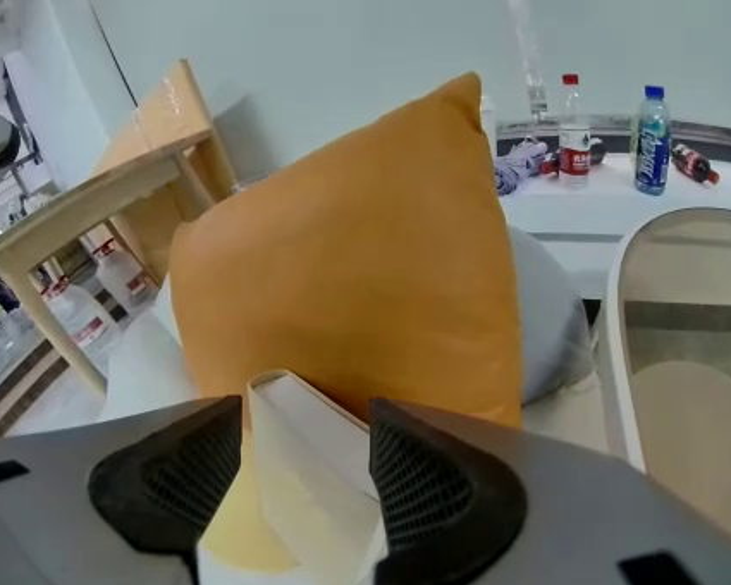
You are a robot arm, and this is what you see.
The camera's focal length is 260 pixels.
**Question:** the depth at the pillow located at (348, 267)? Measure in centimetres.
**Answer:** Maybe 20.1 cm.

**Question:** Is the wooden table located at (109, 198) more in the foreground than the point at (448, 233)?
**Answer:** Nope

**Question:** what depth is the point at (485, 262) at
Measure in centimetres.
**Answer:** Its depth is about 18.0 cm.

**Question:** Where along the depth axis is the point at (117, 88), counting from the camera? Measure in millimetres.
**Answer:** Somewhere near 751 mm.

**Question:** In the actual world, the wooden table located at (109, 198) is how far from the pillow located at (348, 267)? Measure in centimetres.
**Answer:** 68.0 cm

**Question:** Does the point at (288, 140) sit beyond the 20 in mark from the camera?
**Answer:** Yep

